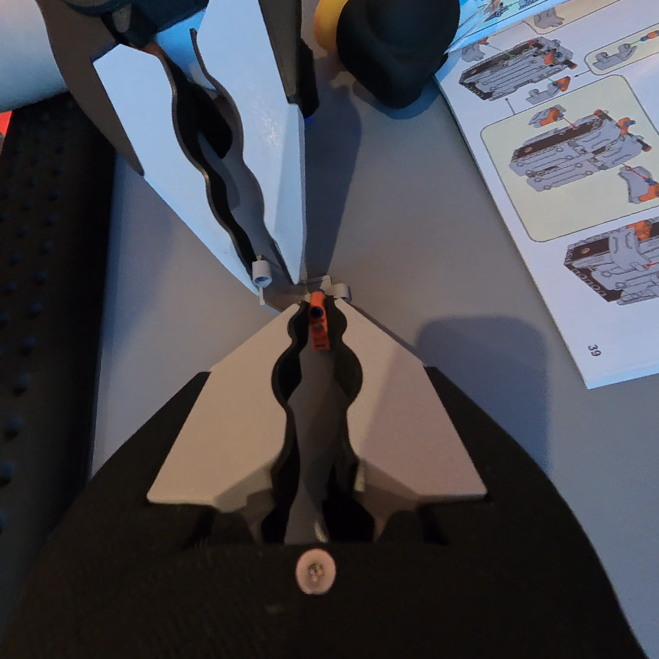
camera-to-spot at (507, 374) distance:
13 centimeters.
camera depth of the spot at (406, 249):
16 centimeters.
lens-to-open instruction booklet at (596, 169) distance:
15 centimeters.
